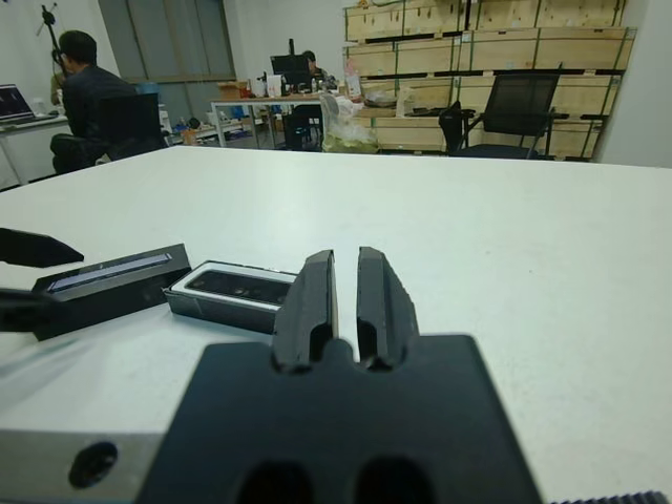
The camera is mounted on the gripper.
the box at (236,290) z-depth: 22 centimetres
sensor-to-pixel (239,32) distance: 415 centimetres
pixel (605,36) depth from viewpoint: 198 centimetres
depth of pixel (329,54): 374 centimetres
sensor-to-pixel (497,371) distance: 18 centimetres
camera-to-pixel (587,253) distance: 29 centimetres
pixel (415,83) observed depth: 267 centimetres
